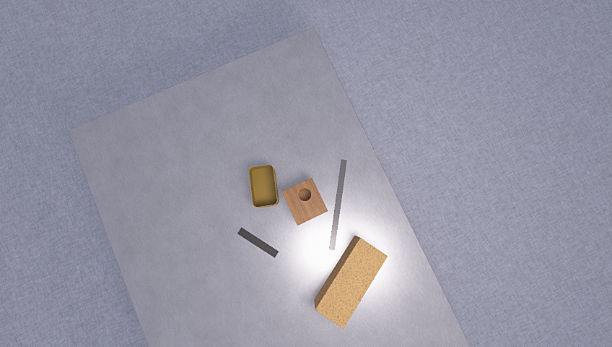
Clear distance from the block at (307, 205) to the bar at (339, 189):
2cm
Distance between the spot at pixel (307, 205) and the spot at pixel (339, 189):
11cm
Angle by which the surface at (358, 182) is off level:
0 degrees
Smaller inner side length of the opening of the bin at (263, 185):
7cm
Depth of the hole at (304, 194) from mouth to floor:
3cm
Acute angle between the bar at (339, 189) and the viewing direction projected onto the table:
6 degrees
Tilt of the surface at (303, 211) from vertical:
90 degrees
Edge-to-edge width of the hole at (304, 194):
3cm
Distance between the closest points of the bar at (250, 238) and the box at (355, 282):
15cm
